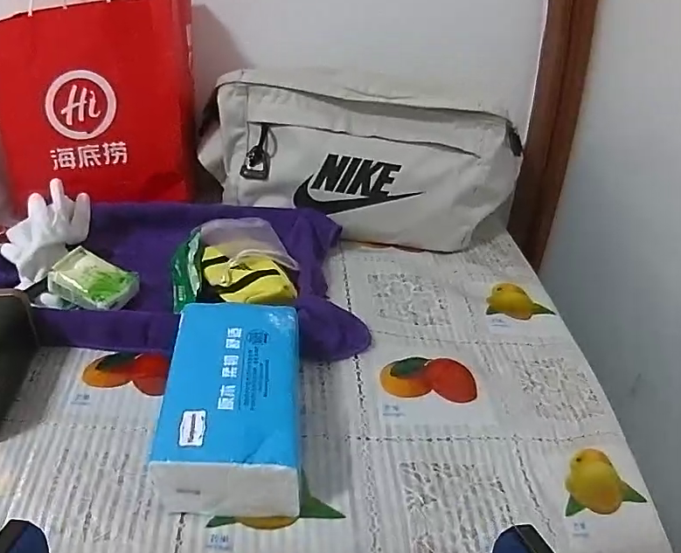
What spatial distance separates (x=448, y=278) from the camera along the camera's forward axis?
1.903 feet

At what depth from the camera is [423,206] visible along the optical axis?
0.597 m

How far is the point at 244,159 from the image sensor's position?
59.2cm

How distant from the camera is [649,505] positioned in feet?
1.126

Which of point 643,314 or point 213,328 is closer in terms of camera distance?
point 213,328

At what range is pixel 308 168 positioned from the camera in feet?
1.893

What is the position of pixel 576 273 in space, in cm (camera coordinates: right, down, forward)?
(34.1, -1.6, 72.7)

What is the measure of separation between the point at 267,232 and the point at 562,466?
366 mm

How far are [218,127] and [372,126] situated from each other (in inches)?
7.17

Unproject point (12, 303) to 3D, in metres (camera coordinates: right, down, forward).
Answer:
(-0.264, 0.013, 0.379)

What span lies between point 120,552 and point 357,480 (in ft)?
0.540

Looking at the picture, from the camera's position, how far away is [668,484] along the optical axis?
496 mm

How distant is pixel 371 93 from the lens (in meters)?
0.586

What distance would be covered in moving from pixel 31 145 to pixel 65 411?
359 mm

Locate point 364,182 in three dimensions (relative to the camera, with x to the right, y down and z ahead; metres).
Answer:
(0.027, -0.103, 0.582)

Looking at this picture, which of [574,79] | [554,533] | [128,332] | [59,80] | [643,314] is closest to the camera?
[554,533]

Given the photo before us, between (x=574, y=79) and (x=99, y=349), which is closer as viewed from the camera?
(x=99, y=349)

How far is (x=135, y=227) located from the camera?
58.5 cm

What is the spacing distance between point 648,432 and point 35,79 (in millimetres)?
812

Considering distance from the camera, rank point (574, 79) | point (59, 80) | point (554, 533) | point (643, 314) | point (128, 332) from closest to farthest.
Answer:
point (554, 533), point (128, 332), point (59, 80), point (643, 314), point (574, 79)

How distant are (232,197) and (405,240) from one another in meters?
0.202

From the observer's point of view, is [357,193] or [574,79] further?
[574,79]

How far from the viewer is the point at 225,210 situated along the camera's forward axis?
0.590 meters
